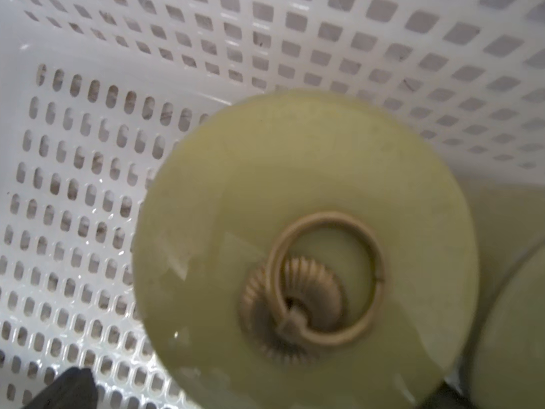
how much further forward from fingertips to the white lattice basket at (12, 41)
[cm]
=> That'd be 10.9 centimetres.
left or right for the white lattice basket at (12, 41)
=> Going by the photo, left.
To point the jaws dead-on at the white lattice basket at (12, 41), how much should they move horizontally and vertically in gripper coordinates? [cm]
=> Move the gripper 11.4 centimetres left and 7.7 centimetres up.
